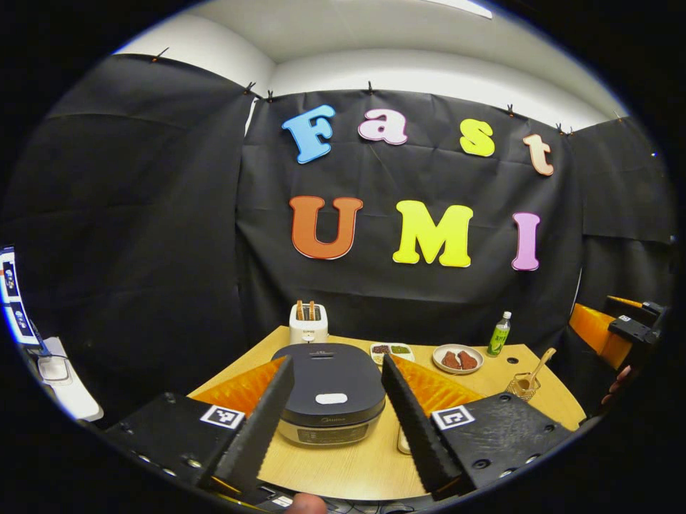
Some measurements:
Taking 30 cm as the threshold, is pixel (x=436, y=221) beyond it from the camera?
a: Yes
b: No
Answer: a
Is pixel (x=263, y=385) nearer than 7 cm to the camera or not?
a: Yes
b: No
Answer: b
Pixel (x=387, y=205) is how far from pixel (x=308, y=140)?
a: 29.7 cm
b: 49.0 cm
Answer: b
